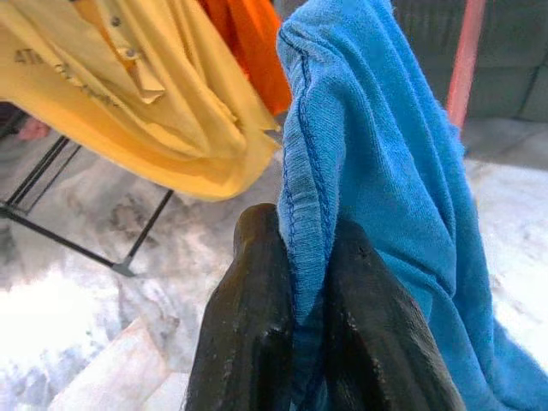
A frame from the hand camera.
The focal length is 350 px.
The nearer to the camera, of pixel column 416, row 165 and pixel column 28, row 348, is pixel column 416, row 165.
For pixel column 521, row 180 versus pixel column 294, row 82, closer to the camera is pixel column 294, row 82.
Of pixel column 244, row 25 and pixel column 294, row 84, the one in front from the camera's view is pixel column 294, row 84.
